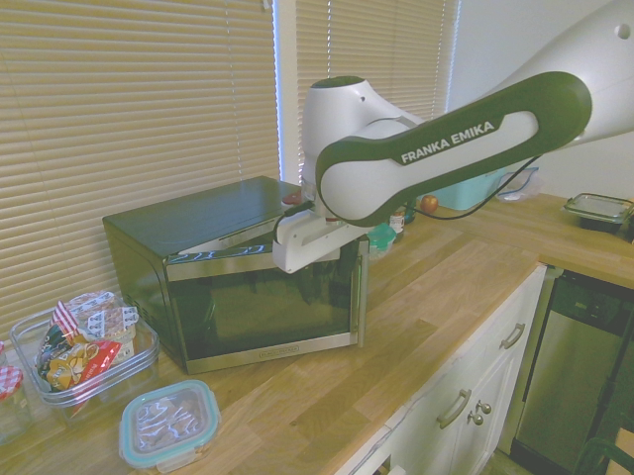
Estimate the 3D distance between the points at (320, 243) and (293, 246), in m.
0.06
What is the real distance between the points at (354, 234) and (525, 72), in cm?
35.8
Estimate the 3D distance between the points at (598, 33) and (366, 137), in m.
0.21
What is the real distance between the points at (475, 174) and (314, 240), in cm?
27.5
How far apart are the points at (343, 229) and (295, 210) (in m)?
0.10
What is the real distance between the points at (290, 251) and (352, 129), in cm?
18.6
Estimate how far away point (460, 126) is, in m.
0.34
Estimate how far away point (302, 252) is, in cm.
57.7
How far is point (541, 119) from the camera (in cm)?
31.7
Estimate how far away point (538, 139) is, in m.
0.33
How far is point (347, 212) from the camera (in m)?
0.42
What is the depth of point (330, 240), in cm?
61.0
